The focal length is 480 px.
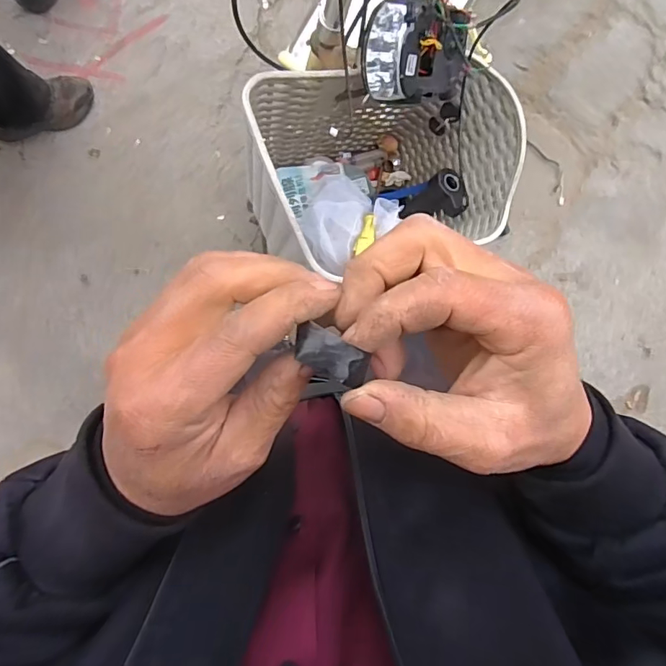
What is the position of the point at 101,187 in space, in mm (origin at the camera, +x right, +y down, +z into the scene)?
(-616, -388, 1274)

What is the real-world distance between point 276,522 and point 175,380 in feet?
0.482

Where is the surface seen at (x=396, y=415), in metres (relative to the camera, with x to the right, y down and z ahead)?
(0.024, 0.032, 0.184)

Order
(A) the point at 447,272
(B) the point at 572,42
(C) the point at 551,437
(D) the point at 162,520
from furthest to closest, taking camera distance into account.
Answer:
(B) the point at 572,42 → (D) the point at 162,520 → (C) the point at 551,437 → (A) the point at 447,272

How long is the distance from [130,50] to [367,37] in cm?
97.9

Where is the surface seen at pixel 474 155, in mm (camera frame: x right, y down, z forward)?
(201, -252, 681)

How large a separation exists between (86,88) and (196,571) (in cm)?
131.6

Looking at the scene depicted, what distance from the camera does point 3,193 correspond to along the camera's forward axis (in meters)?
1.234

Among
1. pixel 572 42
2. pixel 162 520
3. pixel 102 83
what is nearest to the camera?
pixel 162 520

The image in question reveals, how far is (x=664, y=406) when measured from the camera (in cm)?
149.9

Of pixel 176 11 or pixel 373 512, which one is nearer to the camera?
pixel 373 512

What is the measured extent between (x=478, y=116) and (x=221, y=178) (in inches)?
32.47

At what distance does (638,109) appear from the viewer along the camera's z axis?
4.543 feet

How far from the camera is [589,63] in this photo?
4.473ft

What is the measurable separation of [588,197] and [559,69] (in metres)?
0.368

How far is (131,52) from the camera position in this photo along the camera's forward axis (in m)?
1.224

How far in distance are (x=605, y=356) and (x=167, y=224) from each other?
1.341m

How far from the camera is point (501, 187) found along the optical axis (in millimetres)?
650

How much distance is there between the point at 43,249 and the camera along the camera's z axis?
1.294 metres

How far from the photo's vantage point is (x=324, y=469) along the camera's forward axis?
31.5 cm

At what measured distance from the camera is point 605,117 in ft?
4.530

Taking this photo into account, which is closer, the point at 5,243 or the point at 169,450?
the point at 169,450

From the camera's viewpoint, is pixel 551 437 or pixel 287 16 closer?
pixel 551 437
